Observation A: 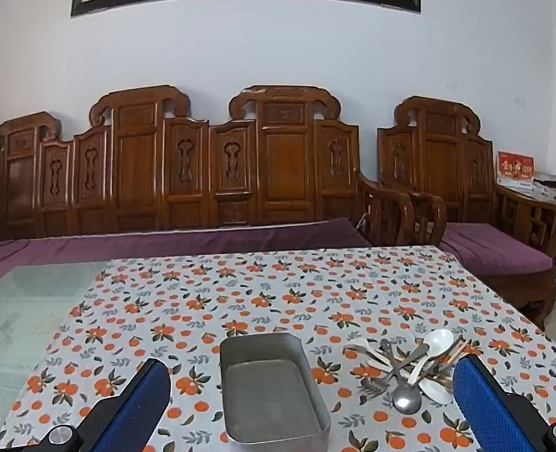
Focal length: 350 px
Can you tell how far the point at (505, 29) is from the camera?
1.56 meters
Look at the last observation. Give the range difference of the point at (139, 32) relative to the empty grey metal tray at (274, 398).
1.01 meters
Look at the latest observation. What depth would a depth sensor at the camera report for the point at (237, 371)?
0.51 meters
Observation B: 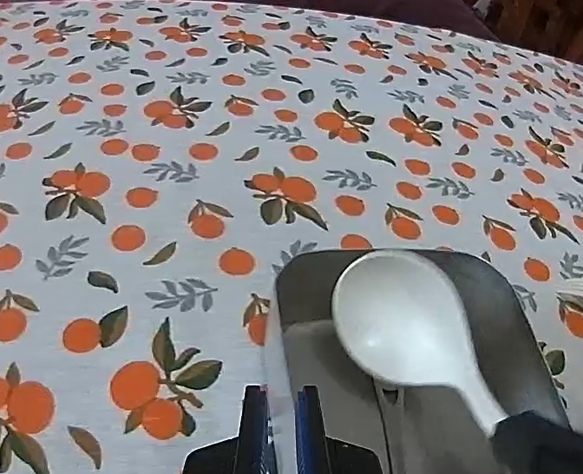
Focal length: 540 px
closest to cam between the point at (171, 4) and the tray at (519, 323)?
The tray at (519, 323)
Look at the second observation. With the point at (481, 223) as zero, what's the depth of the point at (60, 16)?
0.17 meters
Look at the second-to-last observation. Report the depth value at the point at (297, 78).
1.61 meters
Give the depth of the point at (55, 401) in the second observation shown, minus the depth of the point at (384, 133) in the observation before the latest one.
-1.43 meters
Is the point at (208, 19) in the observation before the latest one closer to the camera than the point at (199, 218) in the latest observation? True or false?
False
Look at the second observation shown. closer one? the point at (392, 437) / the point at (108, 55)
The point at (392, 437)
